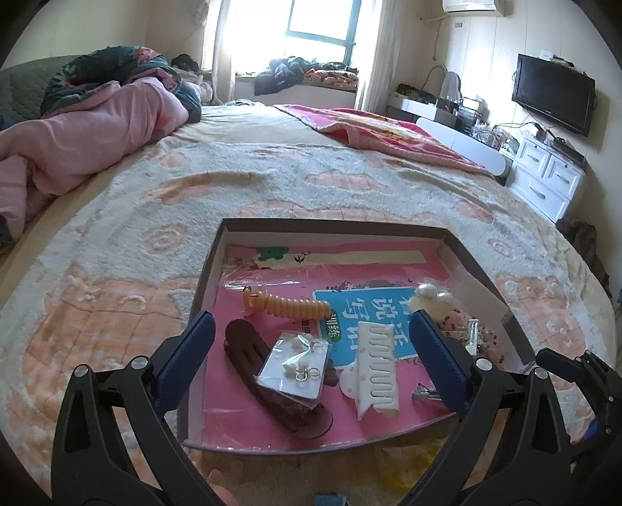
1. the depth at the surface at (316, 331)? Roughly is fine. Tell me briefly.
197 mm, roughly.
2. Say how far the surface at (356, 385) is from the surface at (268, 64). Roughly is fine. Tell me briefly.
3068 mm or so.
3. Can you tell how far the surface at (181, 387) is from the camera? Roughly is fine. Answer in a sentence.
It's about 69 mm away.
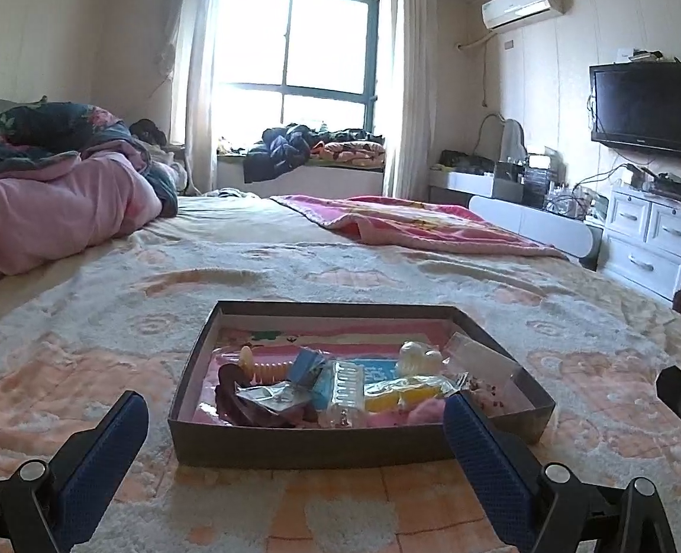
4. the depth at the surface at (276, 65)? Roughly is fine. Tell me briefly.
3057 mm, roughly.
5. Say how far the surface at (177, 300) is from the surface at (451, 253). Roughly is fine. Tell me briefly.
693 mm or so.
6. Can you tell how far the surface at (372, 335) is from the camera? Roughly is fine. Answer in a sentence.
It's about 437 mm away.
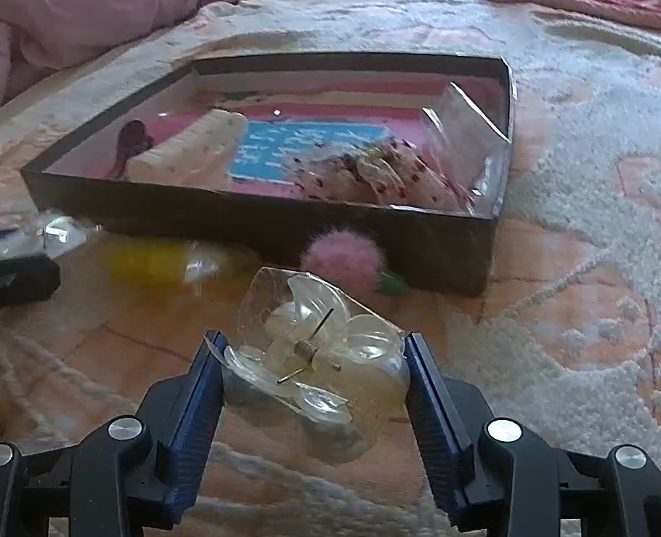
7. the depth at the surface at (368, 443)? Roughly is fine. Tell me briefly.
103 mm, roughly.
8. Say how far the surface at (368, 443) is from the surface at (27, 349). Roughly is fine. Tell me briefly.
168 mm or so.
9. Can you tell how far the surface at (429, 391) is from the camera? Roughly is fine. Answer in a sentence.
It's about 91 mm away.
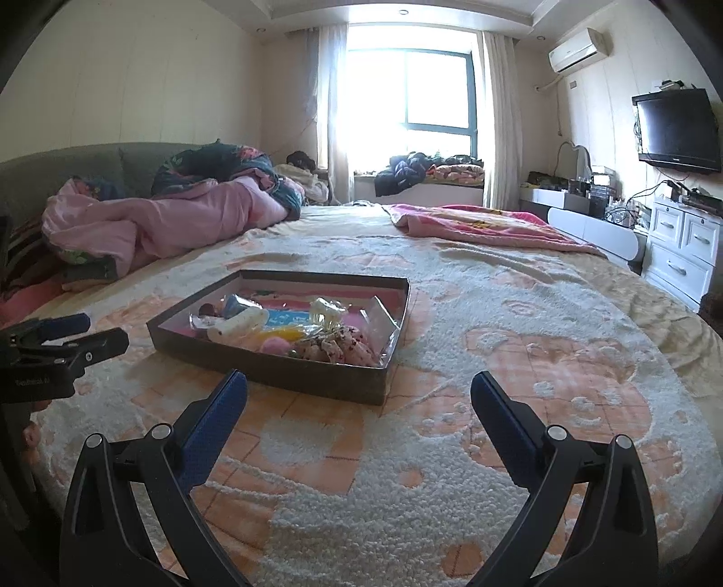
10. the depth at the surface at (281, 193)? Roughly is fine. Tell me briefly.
1258 mm, roughly.
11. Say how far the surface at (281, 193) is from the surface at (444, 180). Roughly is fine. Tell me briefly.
2011 mm or so.
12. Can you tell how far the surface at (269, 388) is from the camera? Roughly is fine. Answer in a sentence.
It's about 241 mm away.
